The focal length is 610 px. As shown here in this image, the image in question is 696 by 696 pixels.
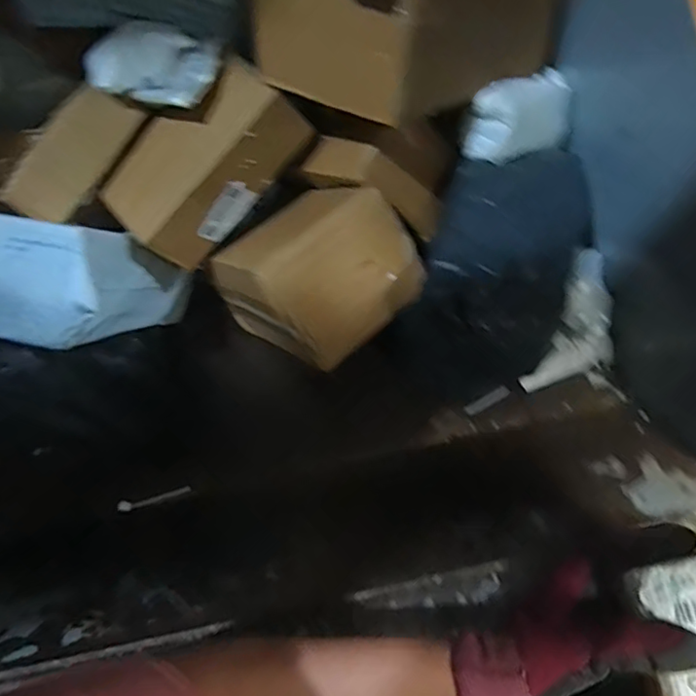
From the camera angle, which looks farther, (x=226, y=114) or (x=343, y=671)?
(x=226, y=114)

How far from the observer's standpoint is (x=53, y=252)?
0.611 meters

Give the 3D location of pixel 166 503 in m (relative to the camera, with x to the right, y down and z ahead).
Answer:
(-0.201, 0.172, 0.693)

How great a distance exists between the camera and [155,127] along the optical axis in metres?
0.692

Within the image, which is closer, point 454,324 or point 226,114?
point 454,324

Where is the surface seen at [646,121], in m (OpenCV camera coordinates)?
(0.296, -0.225, 0.581)

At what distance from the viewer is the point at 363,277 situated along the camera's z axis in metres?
0.652

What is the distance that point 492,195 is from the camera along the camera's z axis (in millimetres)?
658

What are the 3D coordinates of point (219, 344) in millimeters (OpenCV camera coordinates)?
(-171, -6, 819)

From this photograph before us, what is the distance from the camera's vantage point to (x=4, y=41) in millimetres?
691

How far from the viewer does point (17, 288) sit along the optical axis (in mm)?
623

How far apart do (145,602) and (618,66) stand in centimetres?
69.9

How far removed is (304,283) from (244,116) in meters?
0.191

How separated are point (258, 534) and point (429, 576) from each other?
176mm

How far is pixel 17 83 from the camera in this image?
75.7 centimetres

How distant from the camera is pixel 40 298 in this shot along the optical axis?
0.618 meters

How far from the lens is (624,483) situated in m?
0.582

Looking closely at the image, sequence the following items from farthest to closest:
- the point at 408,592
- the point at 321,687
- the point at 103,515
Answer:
the point at 103,515
the point at 408,592
the point at 321,687

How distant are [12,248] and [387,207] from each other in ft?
1.260

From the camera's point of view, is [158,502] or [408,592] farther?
[158,502]

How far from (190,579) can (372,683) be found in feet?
0.844

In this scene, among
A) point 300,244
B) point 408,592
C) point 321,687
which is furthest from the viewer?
point 300,244

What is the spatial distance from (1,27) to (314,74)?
0.374 m
